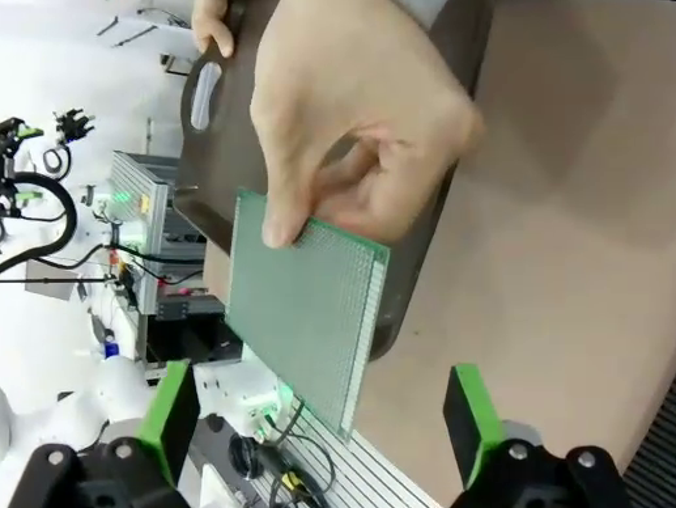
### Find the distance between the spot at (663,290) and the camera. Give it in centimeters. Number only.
33.7

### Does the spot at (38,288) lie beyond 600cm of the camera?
no

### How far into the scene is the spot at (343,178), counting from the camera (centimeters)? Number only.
20.7

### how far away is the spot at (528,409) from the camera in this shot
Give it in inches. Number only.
17.4

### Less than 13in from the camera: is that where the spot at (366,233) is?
yes

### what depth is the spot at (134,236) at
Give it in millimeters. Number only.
1811

